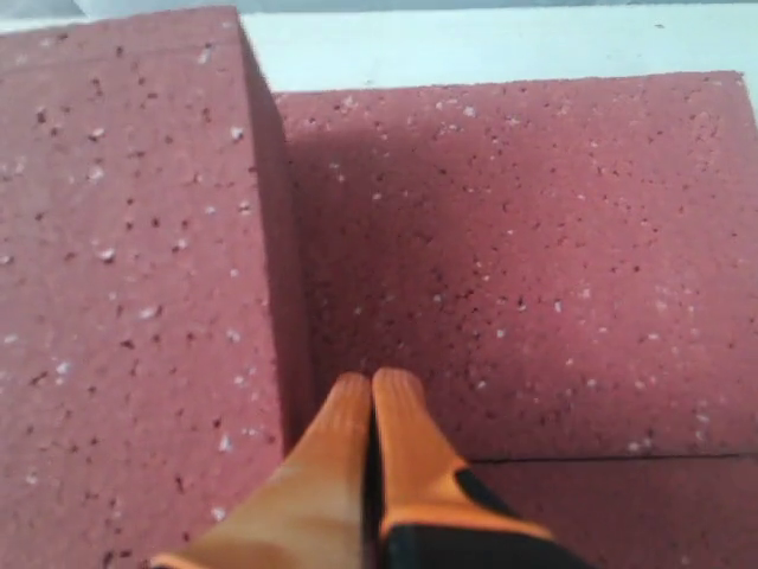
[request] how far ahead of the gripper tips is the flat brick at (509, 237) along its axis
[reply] 5.7 centimeters along the approach axis.
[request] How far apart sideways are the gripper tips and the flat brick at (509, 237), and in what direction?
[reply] Just about 3.9 centimeters to the right.
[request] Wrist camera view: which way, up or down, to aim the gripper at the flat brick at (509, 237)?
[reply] Go up to aim at the flat brick at (509, 237).
